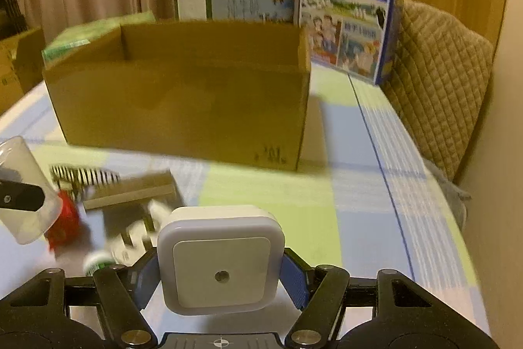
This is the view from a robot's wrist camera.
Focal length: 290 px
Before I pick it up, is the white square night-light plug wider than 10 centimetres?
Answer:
no
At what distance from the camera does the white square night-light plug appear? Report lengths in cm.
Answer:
about 12.5 centimetres
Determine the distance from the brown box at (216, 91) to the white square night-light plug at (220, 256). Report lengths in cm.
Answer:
about 20.2 centimetres
